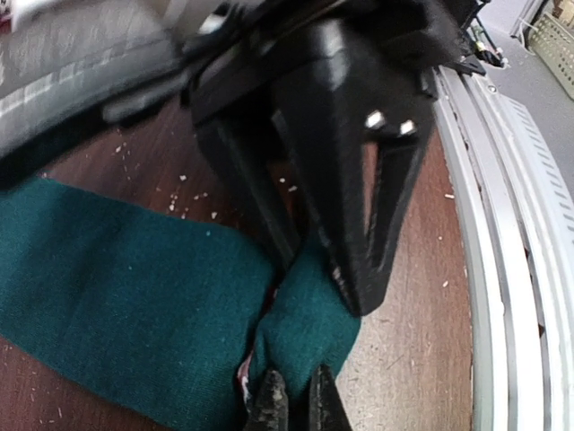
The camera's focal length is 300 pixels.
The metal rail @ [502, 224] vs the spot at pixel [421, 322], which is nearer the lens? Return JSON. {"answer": "spot at pixel [421, 322]"}
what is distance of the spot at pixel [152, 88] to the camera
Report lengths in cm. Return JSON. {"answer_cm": 5.0}
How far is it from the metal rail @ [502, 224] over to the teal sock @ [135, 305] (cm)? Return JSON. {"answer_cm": 20.3}
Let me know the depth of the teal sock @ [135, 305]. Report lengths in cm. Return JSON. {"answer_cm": 10.4}
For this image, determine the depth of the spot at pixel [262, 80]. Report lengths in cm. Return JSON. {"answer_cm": 7.3}
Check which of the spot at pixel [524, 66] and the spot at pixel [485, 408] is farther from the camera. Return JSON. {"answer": "spot at pixel [524, 66]"}
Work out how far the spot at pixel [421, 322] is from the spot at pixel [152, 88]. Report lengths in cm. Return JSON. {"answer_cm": 13.3}
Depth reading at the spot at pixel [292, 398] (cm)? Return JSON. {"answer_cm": 7.8}
